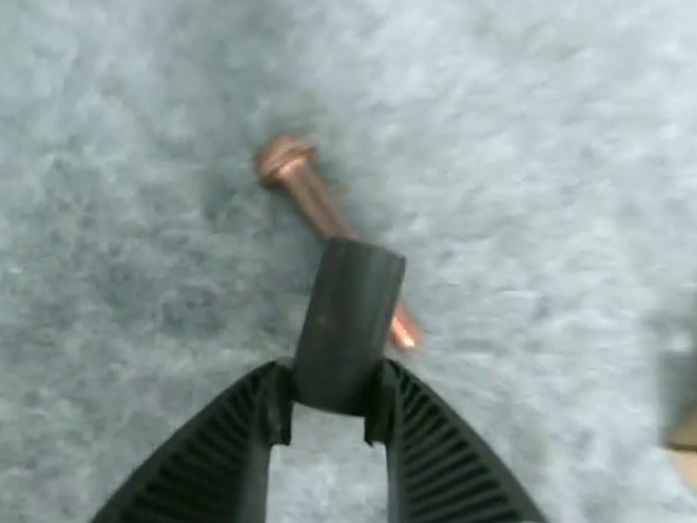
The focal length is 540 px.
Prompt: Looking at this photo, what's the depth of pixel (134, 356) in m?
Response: 0.152 m.

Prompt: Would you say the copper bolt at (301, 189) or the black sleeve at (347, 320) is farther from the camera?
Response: The copper bolt.

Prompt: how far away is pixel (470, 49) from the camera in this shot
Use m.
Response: 0.200 m.

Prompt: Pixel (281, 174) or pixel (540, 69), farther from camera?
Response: Pixel (540, 69).

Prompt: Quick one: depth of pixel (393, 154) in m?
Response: 0.184 m.

